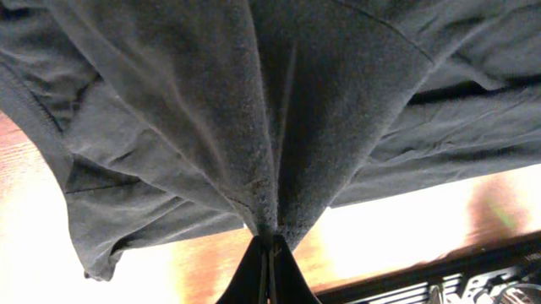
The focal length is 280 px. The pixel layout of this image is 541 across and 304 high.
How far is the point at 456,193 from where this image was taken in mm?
297

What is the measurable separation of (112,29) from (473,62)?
250 mm

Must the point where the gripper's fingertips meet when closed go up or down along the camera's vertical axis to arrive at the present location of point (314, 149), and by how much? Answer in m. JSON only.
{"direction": "up", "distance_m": 0.035}

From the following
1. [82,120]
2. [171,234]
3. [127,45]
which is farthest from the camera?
[171,234]

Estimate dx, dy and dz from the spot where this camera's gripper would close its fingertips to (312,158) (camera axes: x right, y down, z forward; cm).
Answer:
(2.7, -3.0, 7.7)

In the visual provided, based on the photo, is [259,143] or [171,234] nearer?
[259,143]

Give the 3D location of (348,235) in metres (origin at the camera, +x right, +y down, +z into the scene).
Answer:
(0.087, 0.093, 0.309)

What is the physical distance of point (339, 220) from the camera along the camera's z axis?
0.960 ft

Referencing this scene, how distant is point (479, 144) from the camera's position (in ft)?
0.837

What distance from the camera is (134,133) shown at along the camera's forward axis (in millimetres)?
183

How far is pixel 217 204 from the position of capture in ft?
0.710

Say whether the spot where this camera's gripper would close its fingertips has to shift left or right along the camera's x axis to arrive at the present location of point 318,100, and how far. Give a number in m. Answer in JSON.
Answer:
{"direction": "right", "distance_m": 0.030}

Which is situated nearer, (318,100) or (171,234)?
(318,100)

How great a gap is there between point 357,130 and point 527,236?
1.205 feet

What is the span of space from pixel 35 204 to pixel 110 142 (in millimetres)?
111

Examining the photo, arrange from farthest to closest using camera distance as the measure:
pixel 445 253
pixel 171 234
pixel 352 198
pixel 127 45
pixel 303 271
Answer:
pixel 445 253, pixel 303 271, pixel 352 198, pixel 171 234, pixel 127 45

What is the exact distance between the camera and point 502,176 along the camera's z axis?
0.294m

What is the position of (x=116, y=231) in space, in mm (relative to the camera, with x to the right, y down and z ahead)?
(-121, 62, 212)

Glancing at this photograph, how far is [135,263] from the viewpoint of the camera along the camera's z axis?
282mm

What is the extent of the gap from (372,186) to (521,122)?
0.481 ft

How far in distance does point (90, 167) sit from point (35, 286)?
0.189 metres

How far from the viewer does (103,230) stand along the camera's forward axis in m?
0.206

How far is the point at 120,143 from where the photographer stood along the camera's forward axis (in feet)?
0.605

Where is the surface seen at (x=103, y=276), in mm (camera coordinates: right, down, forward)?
(-144, 106, 233)

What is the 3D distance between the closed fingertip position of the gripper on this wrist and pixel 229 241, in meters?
0.203

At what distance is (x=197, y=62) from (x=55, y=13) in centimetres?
7.7
